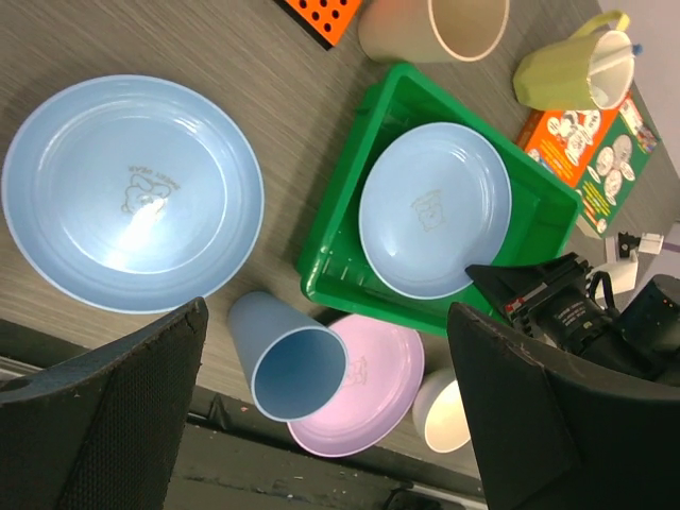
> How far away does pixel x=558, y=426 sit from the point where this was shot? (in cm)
approximately 7.7 cm
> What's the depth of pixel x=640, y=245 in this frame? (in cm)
approximately 43.1 cm
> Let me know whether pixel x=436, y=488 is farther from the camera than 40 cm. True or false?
true
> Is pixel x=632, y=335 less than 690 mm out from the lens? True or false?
true
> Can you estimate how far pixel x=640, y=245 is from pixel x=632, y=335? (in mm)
approximately 125 mm
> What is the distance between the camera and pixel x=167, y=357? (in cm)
approximately 11.2 cm
